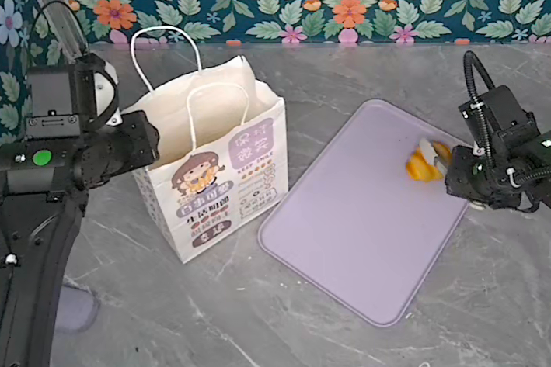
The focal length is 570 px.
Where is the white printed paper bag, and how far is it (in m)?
(222, 161), 0.813 m
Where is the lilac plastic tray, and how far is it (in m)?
(372, 234), 0.950 m
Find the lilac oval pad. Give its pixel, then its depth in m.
(78, 307), 0.859 m
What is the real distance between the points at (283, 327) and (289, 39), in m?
0.623
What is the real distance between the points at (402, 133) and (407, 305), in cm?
33.4
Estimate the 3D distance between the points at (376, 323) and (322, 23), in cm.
62.7
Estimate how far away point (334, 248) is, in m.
0.937
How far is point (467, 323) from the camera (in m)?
0.870
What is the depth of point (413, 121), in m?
1.097
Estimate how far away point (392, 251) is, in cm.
93.2
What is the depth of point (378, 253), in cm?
92.7
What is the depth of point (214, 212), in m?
0.879
